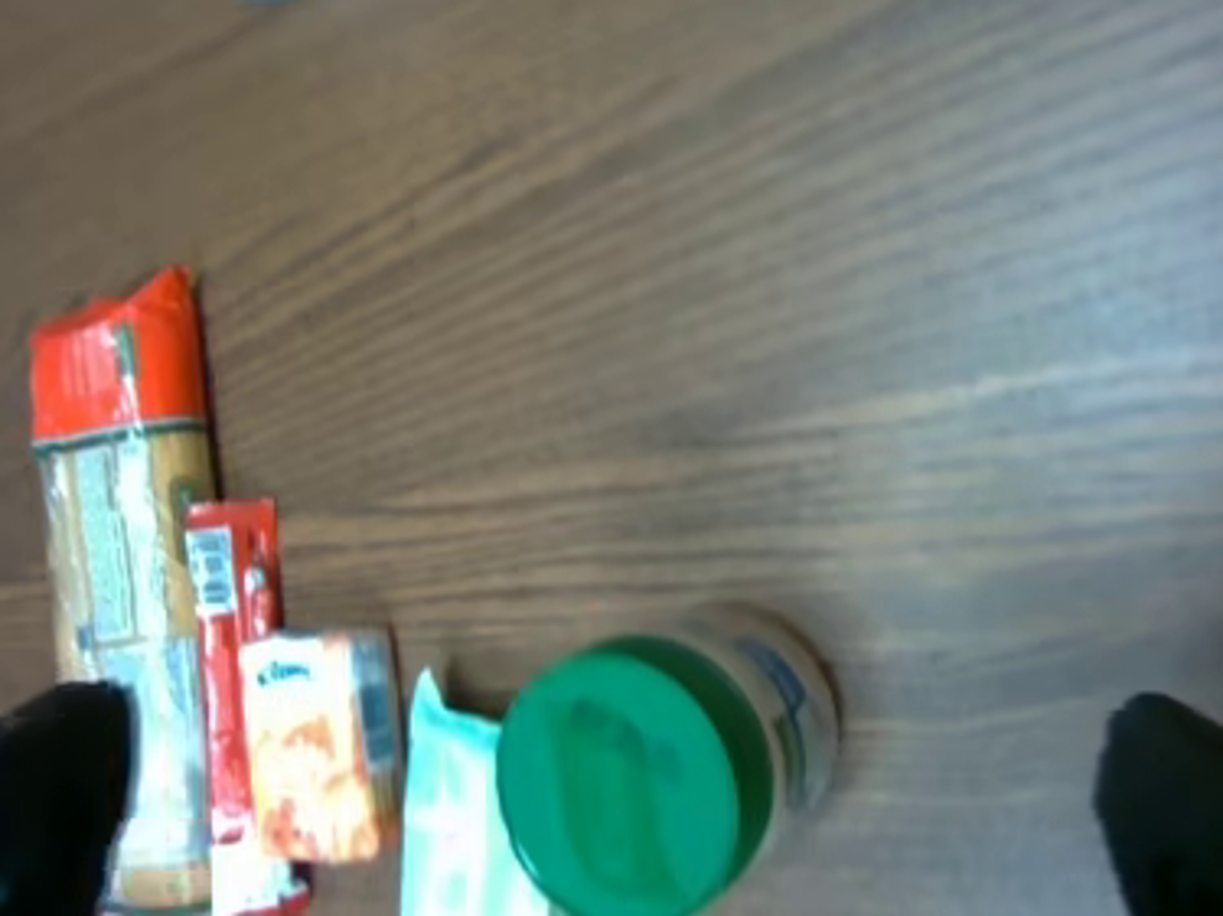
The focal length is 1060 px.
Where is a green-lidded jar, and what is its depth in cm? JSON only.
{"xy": [670, 738], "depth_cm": 24.4}
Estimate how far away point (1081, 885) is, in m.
0.28
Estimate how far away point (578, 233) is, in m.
0.36
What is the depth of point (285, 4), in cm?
43.5
